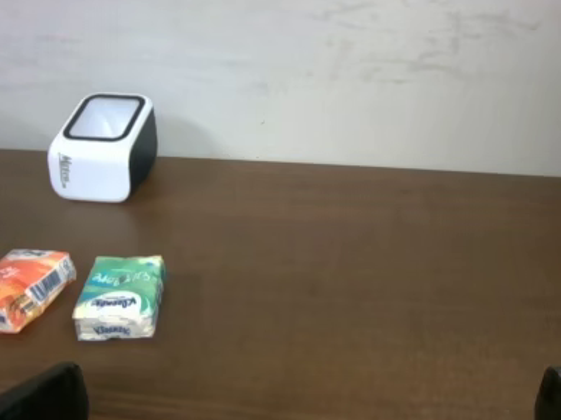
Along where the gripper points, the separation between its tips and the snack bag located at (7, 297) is 8.0in.
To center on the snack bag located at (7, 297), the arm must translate left.
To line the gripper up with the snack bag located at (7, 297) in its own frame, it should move 8.5in left and 4.6in down.
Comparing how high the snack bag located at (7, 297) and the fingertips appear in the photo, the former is higher.
